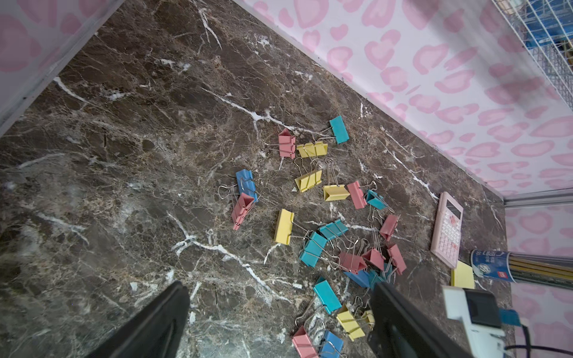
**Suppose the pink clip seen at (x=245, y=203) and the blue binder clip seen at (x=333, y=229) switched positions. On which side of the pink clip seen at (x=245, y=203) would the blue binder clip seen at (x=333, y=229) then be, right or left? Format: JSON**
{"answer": "left"}

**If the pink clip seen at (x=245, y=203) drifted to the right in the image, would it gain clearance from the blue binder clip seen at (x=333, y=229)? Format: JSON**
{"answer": "no"}

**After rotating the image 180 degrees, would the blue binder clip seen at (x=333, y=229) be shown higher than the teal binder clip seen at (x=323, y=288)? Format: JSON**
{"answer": "no"}

